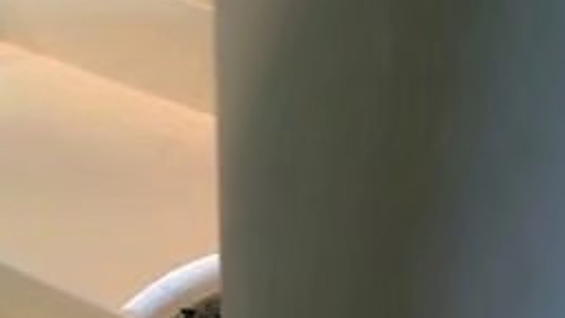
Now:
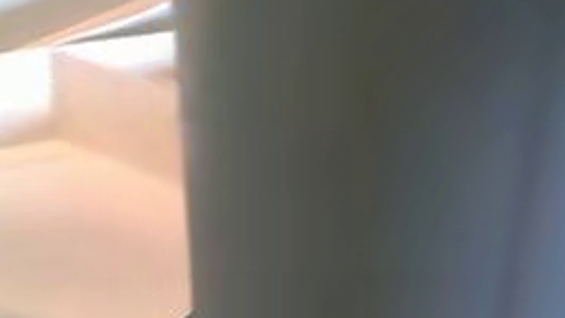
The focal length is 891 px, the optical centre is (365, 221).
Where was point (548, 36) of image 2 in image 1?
out of view
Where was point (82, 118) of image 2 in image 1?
[27, 16]
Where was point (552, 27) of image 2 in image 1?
out of view
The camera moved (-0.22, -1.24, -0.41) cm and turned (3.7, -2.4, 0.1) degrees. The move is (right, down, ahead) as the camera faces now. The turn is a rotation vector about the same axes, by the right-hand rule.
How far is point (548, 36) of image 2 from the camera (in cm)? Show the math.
Same point in image 1: out of view, so can't triangulate
Depth: about 4.7 cm
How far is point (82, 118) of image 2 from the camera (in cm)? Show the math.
Same point in image 1: (27, 16)
Lens distortion: small
Corrected for the turn = (27, 16) rotated by (-3.7, 2.4, -0.1) degrees = (73, 79)
Parallax in y = 79 - 118 = -39 px
Pixels from centre = 79 - 221 = -142 px
Depth = (focal length * move down - pixels from centre * move ahead) / parallax = (891 * (-1.24) - (-142) * (-0.41)) / (-39) = (-1104.84 - 58.22) / (-39) = -1163.06 / (-39) = 29.8 cm
